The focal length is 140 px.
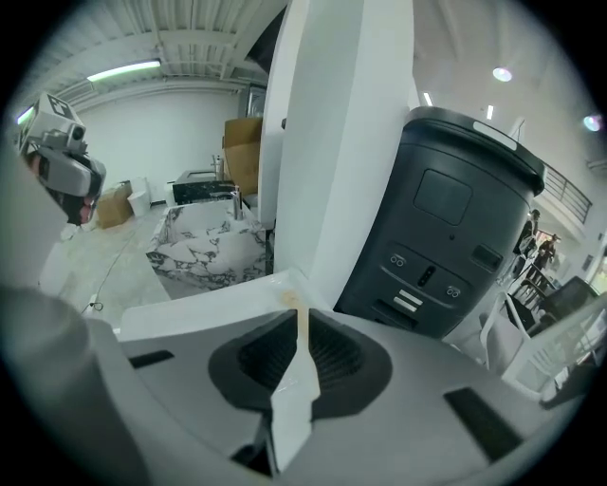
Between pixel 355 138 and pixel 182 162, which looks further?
pixel 182 162

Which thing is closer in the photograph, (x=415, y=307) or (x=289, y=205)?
(x=289, y=205)

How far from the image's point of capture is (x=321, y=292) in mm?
479

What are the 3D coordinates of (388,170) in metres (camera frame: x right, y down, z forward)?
(0.238, -0.196, 0.341)

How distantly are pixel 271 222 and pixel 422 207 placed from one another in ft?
3.909

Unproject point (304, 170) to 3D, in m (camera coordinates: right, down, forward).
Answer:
(0.005, -0.158, 0.303)

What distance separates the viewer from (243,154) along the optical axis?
1.093m

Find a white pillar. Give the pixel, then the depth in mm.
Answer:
(351, 142), 224 mm

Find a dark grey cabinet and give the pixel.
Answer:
(445, 236)

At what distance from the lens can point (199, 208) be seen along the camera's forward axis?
28.59 inches

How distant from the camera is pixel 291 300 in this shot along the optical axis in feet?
1.094

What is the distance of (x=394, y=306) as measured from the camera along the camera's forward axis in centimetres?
48.9

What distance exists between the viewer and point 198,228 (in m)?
0.773

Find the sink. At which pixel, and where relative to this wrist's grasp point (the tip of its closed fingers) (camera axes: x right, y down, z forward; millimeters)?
(203,249), offset (-351, -22, 351)

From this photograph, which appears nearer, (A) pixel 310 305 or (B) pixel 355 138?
(B) pixel 355 138

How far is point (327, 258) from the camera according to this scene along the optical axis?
1.245 feet

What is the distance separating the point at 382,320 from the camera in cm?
53.4

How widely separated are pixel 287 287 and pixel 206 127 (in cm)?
379.8

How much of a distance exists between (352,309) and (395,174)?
606 millimetres

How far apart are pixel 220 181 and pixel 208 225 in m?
0.520
